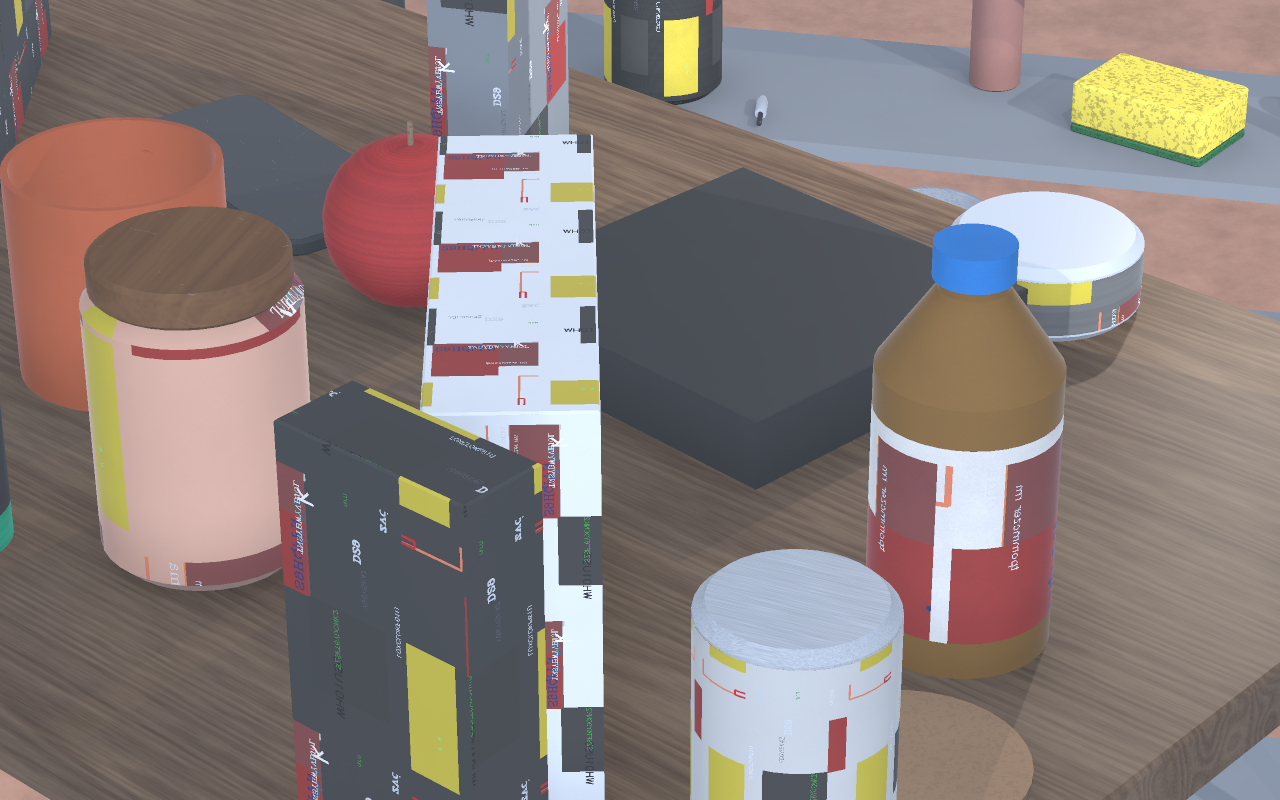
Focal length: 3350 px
Question: I need to know: is the can located at 1070,259 nearer the camera than the bottle located at 967,464 is?
Answer: nope

Question: Which one is deeper in the image, the spot at pixel 1199,183 or the spot at pixel 952,661? Use a full sentence.
Answer: Of the spot at pixel 952,661 and the spot at pixel 1199,183, the camera is farther from the spot at pixel 1199,183.

Question: how far away is the box located at 750,322 from the camera in this shot
(in feet) Use a full sentence.
Answer: The picture puts the box located at 750,322 at a depth of 4.6 ft.

Question: From the camera, how far is the jar located at 191,391? (in feet) Use a full sentence.
Answer: The distance from the camera to the jar located at 191,391 is 4.0 ft.

Question: Of the two, the spot at pixel 451,372 and the spot at pixel 190,146, which one is farther back? Use a full sentence.
Answer: Depth comparison of the spot at pixel 451,372 and the spot at pixel 190,146: the farther is the spot at pixel 190,146.

Question: How far does the camera sit from the spot at pixel 782,446? (in feet) Use a full sentence.
Answer: As far as I can tell, the spot at pixel 782,446 is 4.4 ft from the camera.

